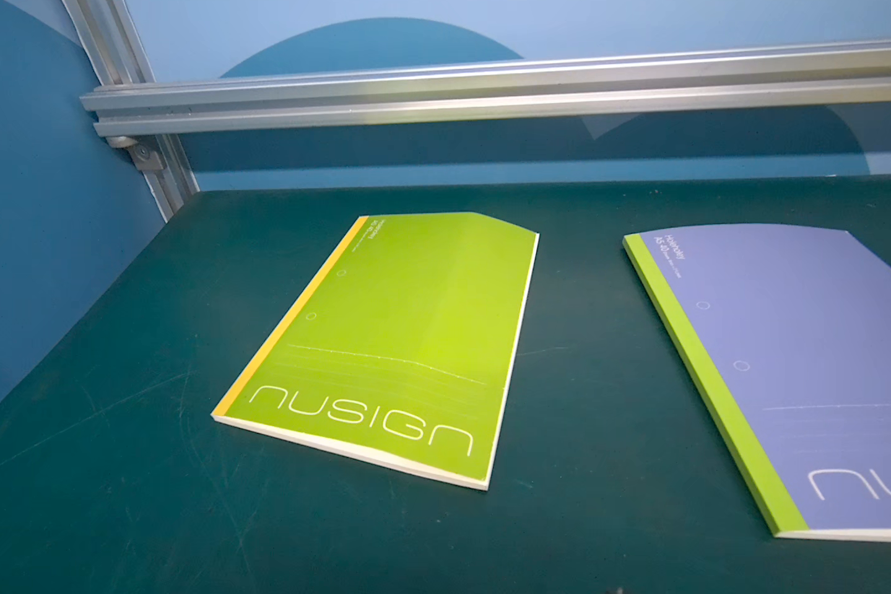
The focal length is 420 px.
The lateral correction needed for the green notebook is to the left.
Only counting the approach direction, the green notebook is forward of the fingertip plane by 160 mm.
